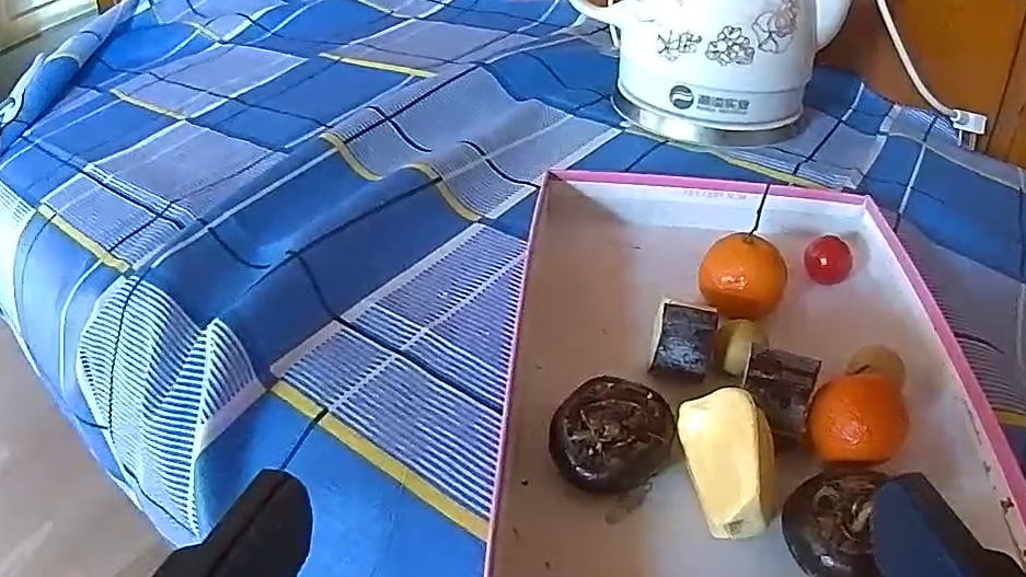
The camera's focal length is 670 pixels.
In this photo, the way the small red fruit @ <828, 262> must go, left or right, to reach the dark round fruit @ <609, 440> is left.
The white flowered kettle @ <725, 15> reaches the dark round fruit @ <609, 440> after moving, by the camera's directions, 0.084 meters to the left, 0.229 meters down and 0.198 meters back.
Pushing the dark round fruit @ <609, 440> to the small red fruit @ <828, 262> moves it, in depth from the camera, farther
